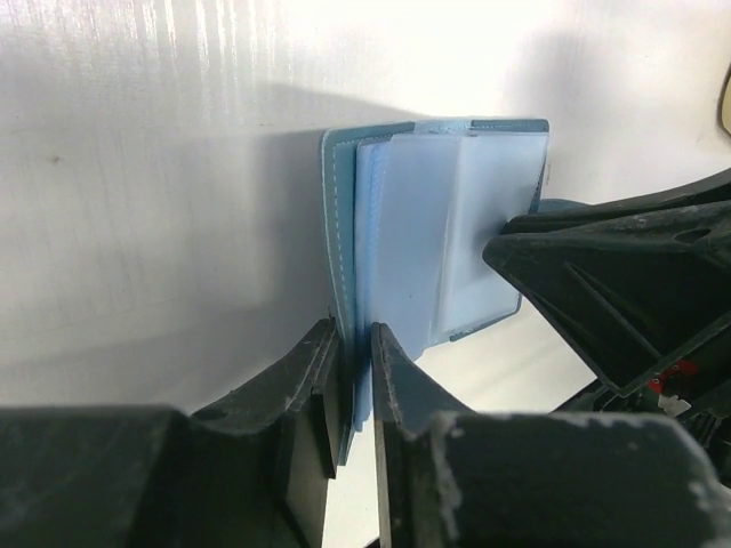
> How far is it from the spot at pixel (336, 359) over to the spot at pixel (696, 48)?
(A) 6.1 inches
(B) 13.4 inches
B
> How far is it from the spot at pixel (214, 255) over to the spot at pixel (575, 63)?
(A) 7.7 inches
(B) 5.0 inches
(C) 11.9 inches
A
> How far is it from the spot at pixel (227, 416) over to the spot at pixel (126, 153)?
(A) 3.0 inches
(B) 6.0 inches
A
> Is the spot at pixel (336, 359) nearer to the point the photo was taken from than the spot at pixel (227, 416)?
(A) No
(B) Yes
A
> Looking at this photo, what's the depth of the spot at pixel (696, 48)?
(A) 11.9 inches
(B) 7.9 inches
A
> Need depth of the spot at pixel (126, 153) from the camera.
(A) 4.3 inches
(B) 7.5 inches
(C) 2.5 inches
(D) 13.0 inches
A
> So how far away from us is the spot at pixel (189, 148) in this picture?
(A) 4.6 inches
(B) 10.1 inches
A
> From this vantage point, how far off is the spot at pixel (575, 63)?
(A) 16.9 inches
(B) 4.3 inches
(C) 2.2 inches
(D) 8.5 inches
D
